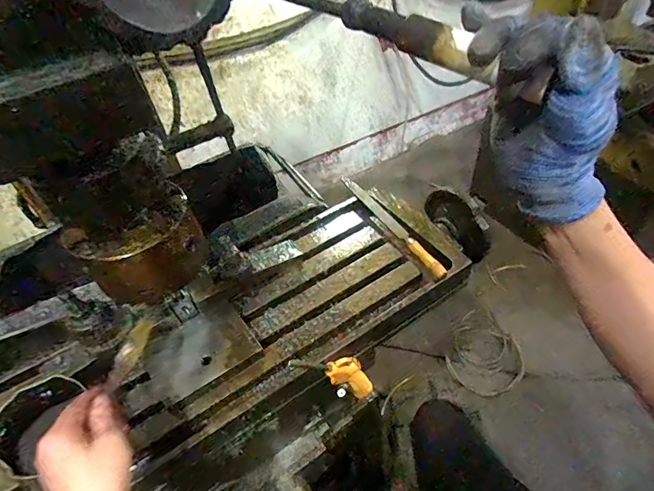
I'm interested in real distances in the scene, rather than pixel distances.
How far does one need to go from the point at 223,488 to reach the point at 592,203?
0.600 meters

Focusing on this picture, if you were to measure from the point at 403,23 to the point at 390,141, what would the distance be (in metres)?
2.002

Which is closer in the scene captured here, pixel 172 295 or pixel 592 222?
pixel 592 222

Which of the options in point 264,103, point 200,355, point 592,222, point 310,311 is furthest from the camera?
point 264,103

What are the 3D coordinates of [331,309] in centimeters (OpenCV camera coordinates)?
(0.8, 9.0, 58.3)

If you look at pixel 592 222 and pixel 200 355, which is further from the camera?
pixel 200 355

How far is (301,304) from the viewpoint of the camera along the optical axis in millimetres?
595

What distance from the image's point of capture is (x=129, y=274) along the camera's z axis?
53.2 centimetres

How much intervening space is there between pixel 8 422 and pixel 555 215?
0.579m

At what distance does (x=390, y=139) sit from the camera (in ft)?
7.316

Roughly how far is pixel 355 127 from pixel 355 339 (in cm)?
166.3

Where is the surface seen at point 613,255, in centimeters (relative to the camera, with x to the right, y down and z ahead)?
(21.0, 0.7, 29.1)

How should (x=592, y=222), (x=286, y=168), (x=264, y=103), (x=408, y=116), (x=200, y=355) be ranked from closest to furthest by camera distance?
(x=592, y=222) < (x=200, y=355) < (x=286, y=168) < (x=264, y=103) < (x=408, y=116)

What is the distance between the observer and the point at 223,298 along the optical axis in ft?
1.892

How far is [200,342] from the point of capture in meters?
0.546

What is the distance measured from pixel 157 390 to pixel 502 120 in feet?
1.552

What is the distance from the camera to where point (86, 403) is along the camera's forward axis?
1.255 ft

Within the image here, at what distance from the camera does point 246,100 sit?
66.39 inches

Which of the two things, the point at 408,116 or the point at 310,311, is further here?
the point at 408,116

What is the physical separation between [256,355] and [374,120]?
177.7cm

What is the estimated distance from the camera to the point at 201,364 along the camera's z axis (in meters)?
0.523

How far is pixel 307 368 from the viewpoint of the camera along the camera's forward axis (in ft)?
1.672

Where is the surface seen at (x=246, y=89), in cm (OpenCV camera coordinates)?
(-30.0, -58.8, 166.5)
